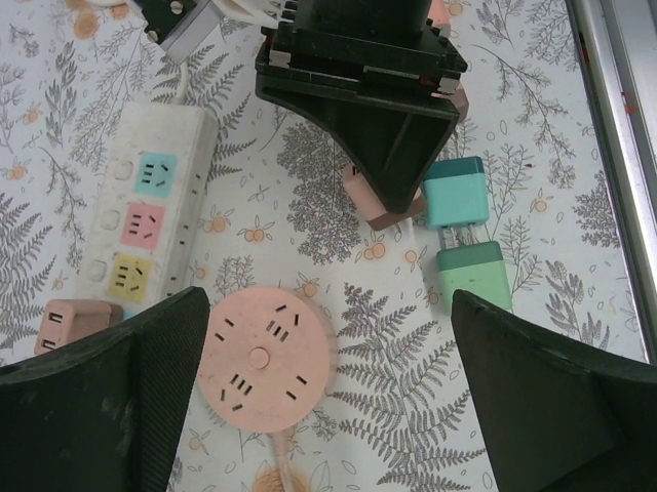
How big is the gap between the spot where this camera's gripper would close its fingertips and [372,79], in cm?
10.8

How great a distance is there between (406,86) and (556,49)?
0.181 metres

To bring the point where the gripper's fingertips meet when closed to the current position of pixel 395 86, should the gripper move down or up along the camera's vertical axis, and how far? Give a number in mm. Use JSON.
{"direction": "up", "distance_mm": 96}

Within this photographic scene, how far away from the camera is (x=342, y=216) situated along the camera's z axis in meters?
0.312

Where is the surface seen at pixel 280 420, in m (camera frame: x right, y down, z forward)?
(-0.030, 0.118, 0.270)

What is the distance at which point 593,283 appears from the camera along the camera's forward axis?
0.268 m

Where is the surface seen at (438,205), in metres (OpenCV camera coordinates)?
(0.077, -0.028, 0.271)

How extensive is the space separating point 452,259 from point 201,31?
195 mm

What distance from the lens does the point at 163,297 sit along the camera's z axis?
1.009ft

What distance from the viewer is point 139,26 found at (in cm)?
38.3

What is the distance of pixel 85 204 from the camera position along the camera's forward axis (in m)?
0.366

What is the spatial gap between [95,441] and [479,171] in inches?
10.10

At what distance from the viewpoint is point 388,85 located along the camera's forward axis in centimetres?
19.2

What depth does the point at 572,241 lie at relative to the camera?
274 mm

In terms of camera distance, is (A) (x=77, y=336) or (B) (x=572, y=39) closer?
(A) (x=77, y=336)

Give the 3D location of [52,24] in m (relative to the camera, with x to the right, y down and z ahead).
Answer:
(-0.278, -0.228, 0.407)

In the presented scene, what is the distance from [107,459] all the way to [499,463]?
0.313ft

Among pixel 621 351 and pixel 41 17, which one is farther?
pixel 41 17

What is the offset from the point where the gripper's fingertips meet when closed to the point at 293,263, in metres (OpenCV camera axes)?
(-0.026, -0.005, 0.165)

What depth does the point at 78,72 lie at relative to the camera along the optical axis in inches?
15.38

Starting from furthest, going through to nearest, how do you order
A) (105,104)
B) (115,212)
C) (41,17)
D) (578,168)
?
(41,17) → (105,104) → (115,212) → (578,168)

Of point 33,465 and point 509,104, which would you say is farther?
point 509,104

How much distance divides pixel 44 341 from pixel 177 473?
0.141 meters

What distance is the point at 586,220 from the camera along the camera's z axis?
274 mm

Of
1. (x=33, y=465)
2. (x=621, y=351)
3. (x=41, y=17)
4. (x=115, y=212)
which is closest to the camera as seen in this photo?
(x=33, y=465)

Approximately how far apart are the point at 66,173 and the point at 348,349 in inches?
12.17

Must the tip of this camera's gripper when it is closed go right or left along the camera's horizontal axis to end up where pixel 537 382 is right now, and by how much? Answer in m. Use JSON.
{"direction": "right", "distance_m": 0.045}
